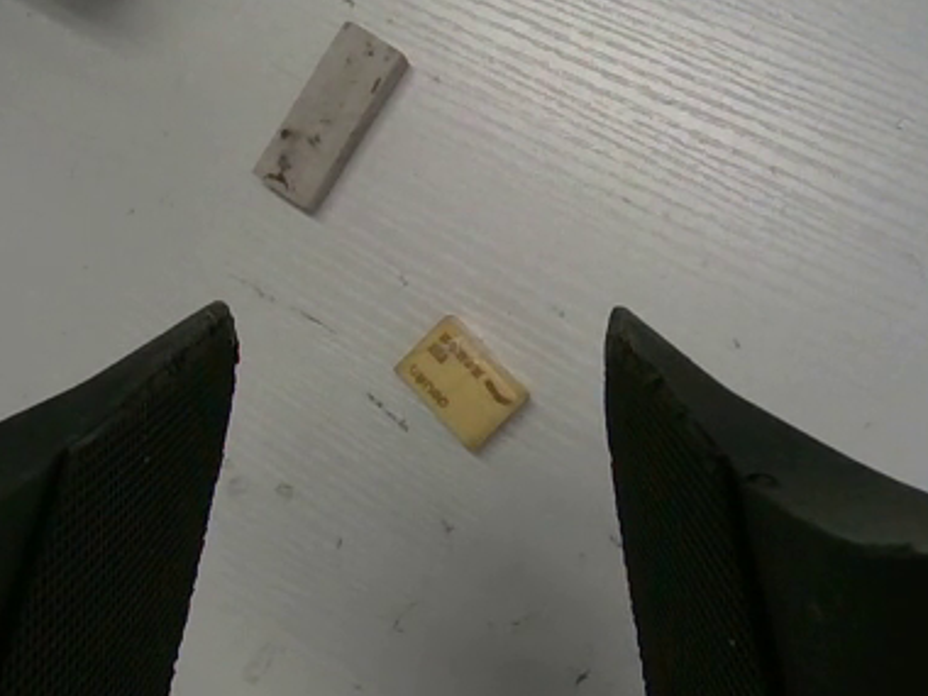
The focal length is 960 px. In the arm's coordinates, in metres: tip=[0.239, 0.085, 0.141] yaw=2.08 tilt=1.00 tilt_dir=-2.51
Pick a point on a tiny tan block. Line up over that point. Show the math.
Tiny tan block: pixel (448, 367)
Where the gripper would land: (520, 326)
Gap right in the image ≈ -0.018 m
Gap up in the image ≈ -0.013 m
Image right, in the arm's axes = (cos(yaw), sin(yaw)) = (cos(2.08), sin(2.08)) = (-0.487, 0.873)
Image up, in the arm's axes = (-sin(yaw), cos(yaw)) = (-0.873, -0.487)
Move = gap right × image right + gap up × image up = -0.018 × (-0.487, 0.873) + (-0.013) × (-0.873, -0.487) = (0.020, -0.009) m
Target = tip + move = (0.239, 0.085) + (0.020, -0.009) = (0.259, 0.076) m
Length of the move = √(0.020² + (-0.009)²) = 0.022 m
Already lined up (within 0.02 m)? 0.022 ≥ 0.02, so no
